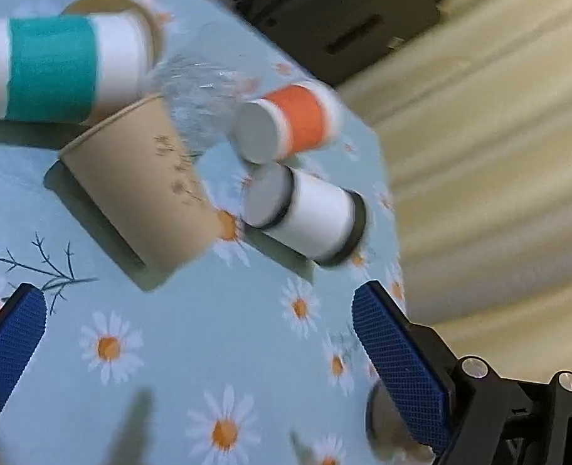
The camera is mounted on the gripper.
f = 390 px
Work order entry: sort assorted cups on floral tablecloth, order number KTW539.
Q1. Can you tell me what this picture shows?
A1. Several cups in different colours lie on a light blue cloth with a daisy print, with a gripper's dark fingers at the lower edges and beige folded fabric on the right.

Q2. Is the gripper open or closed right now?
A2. It is open.

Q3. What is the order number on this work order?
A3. The order number is KTW539.

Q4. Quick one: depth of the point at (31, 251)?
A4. 17.3 centimeters.

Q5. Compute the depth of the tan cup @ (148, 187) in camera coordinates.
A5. 18.4 centimeters.

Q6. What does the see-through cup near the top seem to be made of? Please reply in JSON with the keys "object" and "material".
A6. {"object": "see-through cup", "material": "clear plastic"}

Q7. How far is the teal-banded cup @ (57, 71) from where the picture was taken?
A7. 15.4 centimeters.

